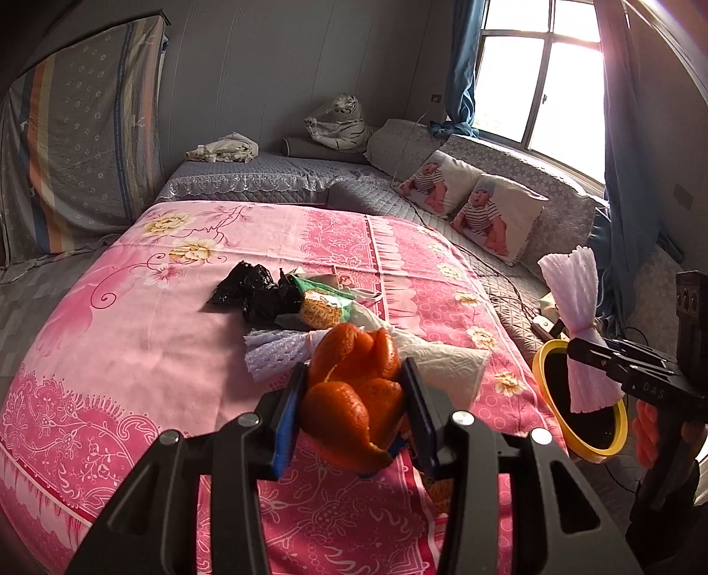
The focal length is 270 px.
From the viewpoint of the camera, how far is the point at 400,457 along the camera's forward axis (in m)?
0.21

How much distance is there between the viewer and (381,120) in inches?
86.42

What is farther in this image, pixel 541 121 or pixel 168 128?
pixel 168 128

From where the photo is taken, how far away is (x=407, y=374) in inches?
4.13

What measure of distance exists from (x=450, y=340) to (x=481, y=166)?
139.0 cm

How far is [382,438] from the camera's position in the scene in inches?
3.41

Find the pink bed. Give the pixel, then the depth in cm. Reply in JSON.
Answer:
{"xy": [133, 319], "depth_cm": 25.6}

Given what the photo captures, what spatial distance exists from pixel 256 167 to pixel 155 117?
3.128ft

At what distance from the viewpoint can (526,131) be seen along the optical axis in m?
1.34

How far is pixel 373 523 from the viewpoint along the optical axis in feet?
0.51

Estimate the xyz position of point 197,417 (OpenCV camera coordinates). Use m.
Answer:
(-0.138, 0.103, 0.196)

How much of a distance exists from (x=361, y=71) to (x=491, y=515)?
2758 mm

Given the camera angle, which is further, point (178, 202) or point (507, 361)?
point (178, 202)

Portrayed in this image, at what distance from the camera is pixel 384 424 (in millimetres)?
89

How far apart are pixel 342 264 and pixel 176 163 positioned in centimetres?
219.7

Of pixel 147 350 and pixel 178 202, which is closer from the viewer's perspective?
pixel 147 350

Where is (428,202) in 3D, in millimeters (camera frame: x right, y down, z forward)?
(383, -512, 1312)

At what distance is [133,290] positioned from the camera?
290 millimetres
